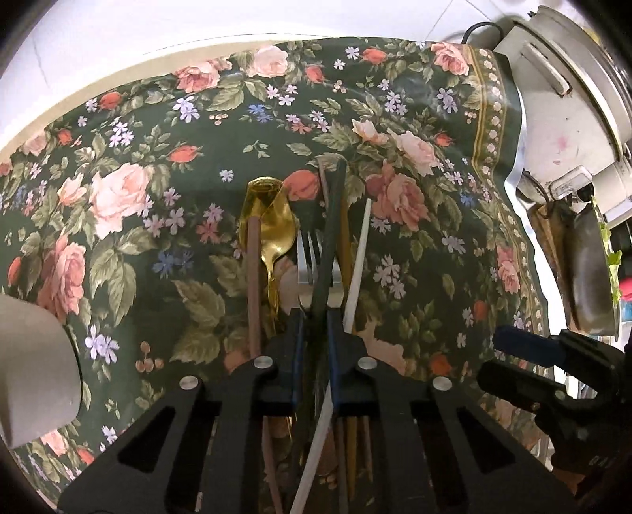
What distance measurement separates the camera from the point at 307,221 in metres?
0.15

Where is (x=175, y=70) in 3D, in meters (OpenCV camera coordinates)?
(-0.130, -0.170, 0.146)

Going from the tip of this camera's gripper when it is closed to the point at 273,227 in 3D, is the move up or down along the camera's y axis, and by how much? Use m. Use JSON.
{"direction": "up", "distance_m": 0.051}

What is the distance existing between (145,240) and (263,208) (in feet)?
0.26

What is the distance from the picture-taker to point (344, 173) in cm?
17.0

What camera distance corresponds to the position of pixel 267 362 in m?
0.08

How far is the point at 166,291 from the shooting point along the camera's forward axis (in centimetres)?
11.8

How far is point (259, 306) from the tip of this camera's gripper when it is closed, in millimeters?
32

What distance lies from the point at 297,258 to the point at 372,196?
7.6 cm

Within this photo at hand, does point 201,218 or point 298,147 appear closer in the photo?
point 201,218

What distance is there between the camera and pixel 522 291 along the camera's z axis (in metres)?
0.20

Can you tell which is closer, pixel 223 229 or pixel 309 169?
pixel 223 229

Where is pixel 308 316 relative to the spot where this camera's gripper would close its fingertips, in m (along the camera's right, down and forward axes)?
(-0.004, -0.003, -0.007)

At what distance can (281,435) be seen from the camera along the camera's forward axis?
11.1 centimetres

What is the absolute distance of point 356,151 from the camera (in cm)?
18.6

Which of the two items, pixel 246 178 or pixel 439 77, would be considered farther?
pixel 439 77

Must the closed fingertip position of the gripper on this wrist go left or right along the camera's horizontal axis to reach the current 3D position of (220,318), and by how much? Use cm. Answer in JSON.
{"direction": "left", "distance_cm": 5.3}

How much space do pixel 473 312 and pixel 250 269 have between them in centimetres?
17.0

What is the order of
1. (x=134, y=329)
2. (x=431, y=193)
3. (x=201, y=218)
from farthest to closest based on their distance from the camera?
(x=431, y=193) > (x=201, y=218) > (x=134, y=329)

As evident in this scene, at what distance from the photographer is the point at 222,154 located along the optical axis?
0.500 ft

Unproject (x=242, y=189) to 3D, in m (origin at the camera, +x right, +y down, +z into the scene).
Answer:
(-0.048, -0.043, 0.149)

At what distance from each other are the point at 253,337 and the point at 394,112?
246mm

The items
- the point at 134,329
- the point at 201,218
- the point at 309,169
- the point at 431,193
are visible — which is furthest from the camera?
the point at 431,193

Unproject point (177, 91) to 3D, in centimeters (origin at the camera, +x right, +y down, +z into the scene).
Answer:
(-12.5, -14.7, 15.4)

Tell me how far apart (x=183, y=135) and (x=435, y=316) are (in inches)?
8.92

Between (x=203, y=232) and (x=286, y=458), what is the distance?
146mm

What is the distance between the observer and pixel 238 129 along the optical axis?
16.2 centimetres
